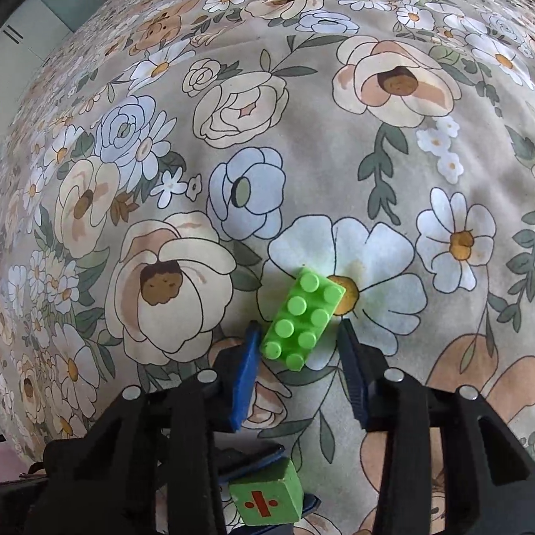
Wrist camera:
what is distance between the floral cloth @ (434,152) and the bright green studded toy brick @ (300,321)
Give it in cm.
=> About 11.4 centimeters
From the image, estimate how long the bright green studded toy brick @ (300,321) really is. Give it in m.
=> About 0.039 meters
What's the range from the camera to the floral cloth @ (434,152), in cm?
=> About 11.6 centimeters
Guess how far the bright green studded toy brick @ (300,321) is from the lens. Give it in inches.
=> About 4.1 inches
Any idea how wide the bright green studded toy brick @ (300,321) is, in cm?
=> About 2.0 centimeters
